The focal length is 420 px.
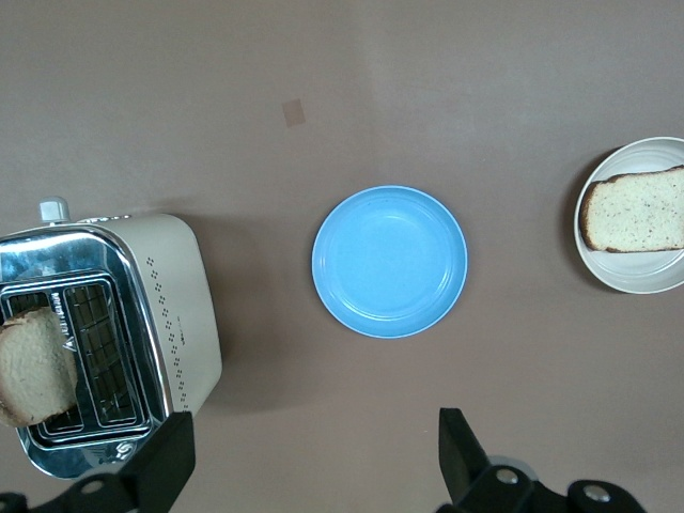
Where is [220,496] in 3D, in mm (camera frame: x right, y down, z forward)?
(-188, 354, 619)

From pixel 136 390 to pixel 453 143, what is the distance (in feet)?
1.493

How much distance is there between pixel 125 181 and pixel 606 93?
624 millimetres

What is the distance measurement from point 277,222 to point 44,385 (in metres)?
0.300

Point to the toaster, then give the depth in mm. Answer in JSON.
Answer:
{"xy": [106, 331], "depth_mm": 405}

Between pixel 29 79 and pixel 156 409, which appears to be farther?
pixel 29 79

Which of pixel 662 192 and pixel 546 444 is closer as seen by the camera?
pixel 662 192

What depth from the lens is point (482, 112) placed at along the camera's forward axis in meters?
0.520

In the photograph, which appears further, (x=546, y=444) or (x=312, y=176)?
(x=546, y=444)

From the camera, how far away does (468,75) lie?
20.18 inches

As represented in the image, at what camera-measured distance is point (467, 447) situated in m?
0.120

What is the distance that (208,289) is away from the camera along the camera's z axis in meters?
0.536

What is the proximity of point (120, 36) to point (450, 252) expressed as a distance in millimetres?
492

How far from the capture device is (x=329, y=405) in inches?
23.26

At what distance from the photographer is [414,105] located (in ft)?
1.703

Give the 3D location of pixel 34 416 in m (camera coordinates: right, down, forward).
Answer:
(-0.278, 0.139, 0.367)

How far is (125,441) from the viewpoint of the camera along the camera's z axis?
39.9 cm

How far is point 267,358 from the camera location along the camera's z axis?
0.578m
